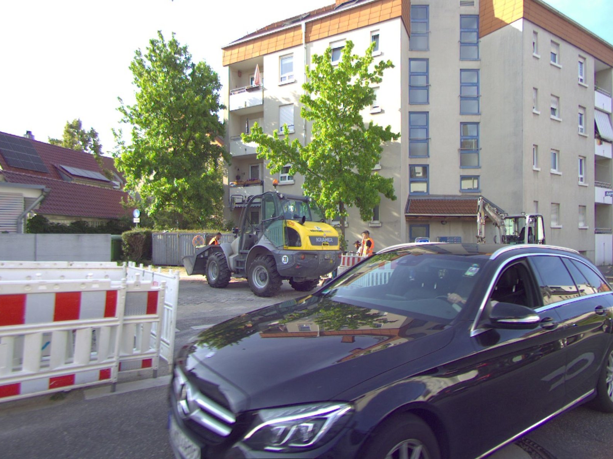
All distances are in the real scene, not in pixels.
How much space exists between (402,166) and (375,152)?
9.47 feet

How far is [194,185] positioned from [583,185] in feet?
73.2

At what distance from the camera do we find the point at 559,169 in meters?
21.4

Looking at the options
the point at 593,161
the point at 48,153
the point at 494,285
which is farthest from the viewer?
the point at 48,153

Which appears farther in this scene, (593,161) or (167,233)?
(593,161)

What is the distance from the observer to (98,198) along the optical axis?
79.0 ft

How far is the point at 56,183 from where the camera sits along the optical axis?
21.4 meters

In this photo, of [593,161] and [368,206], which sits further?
[593,161]

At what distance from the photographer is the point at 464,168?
68.3 feet

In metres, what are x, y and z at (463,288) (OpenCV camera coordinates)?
(1.89, 0.68, 4.68)

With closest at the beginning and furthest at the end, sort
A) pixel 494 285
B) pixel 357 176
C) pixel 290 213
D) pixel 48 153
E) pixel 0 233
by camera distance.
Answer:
pixel 494 285
pixel 0 233
pixel 290 213
pixel 357 176
pixel 48 153

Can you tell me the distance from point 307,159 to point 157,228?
9.97 metres

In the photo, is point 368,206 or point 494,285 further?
point 368,206

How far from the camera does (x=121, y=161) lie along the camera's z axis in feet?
61.4

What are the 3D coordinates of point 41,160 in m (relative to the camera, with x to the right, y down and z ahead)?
(-20.43, -5.10, 28.04)

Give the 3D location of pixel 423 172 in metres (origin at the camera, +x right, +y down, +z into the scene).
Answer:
(6.67, -3.13, 22.09)

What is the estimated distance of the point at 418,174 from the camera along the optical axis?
2073 centimetres

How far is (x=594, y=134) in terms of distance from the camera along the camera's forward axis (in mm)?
24225

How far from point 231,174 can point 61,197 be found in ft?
32.2

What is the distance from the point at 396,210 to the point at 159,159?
1215 centimetres

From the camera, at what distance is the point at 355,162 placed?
15.9 m

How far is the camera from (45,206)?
19.1 metres

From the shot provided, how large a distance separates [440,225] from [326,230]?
13047 millimetres
